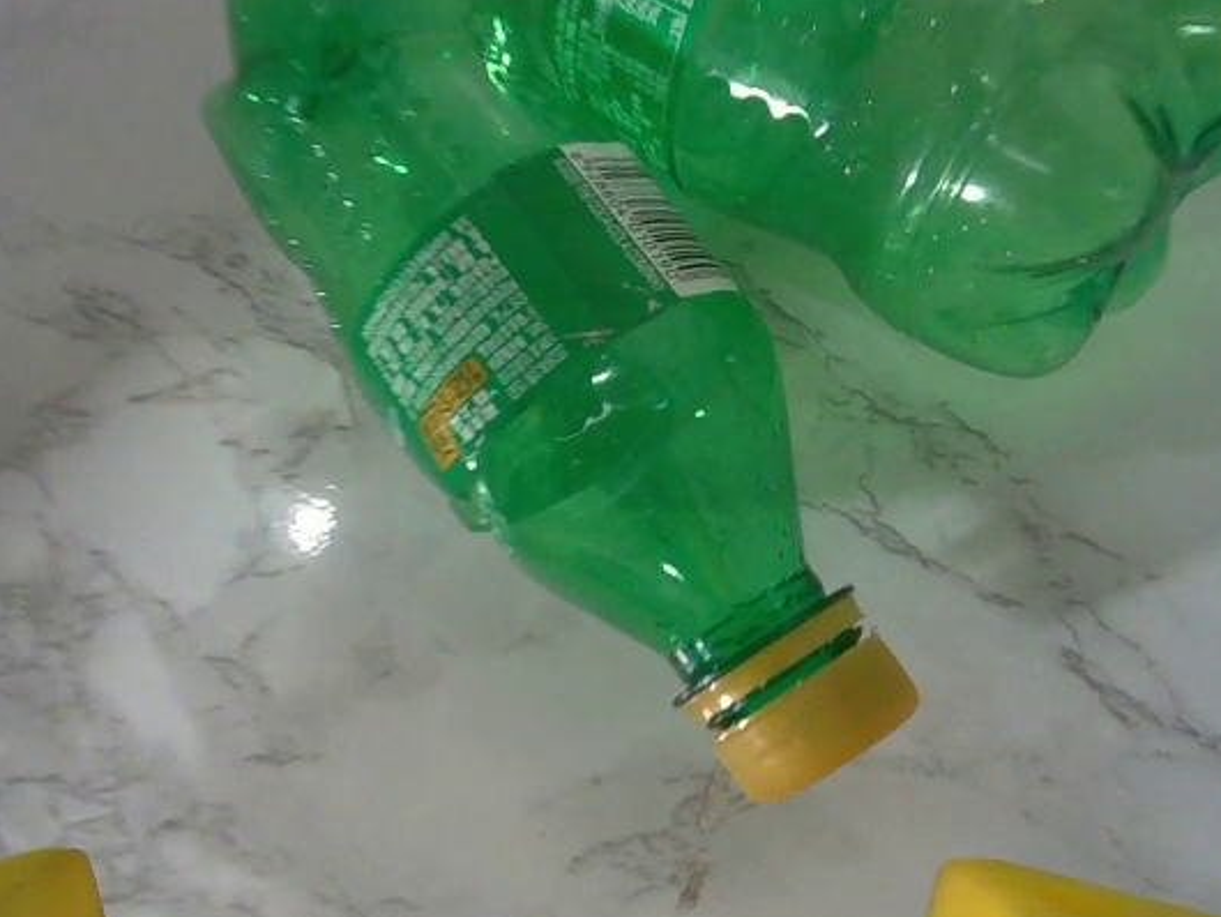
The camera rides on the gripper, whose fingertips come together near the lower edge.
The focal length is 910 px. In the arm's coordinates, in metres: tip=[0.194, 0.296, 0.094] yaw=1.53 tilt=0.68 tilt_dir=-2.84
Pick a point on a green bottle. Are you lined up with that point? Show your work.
Green bottle: pixel (542, 328)
Going straight down, the gripper lands at: (628, 830)
Gap right in the image ≈ -0.001 m
Gap up in the image ≈ 0.071 m
Image right, in the arm's axes = (cos(yaw), sin(yaw)) = (cos(1.53), sin(1.53)) = (0.041, 0.999)
Image up, in the arm's axes = (-sin(yaw), cos(yaw)) = (-0.999, 0.041)
Move = gap right × image right + gap up × image up = -0.001 × (0.041, 0.999) + 0.071 × (-0.999, 0.041) = (-0.071, 0.002) m
New position = tip + move = (0.194, 0.296) + (-0.071, 0.002) = (0.123, 0.298) m
Length of the move = √((-0.071)² + 0.002²) = 0.071 m
Lined up (within 0.02 m)? 0.071 ≥ 0.02, so no
